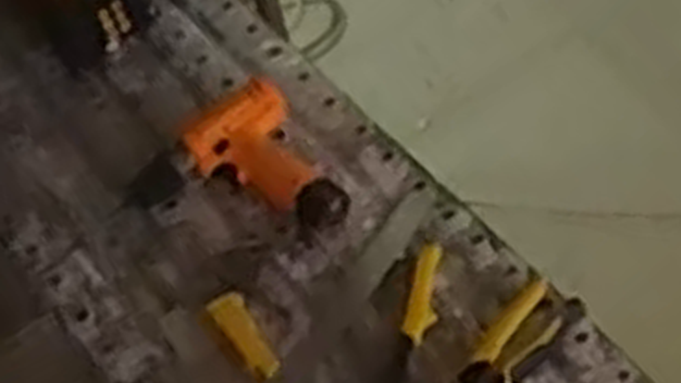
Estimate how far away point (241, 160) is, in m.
1.306
